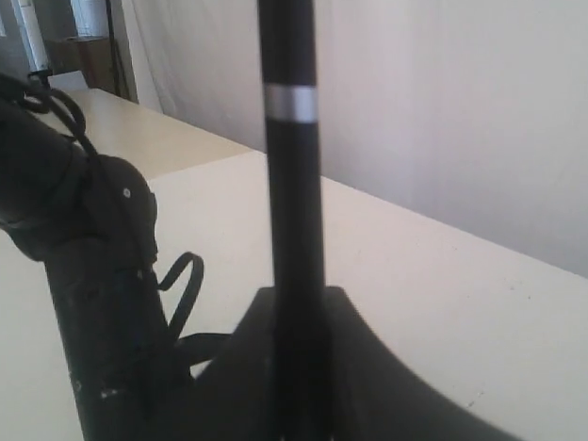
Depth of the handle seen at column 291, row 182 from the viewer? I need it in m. The depth is 0.085m.
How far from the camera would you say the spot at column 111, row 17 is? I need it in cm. Estimated at 198.8cm.
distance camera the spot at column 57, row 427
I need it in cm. I'd say 38.5cm.
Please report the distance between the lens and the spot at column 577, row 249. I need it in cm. 62.6cm.
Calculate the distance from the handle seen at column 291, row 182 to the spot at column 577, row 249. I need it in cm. Looks like 66.0cm.
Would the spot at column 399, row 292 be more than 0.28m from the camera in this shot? Yes.
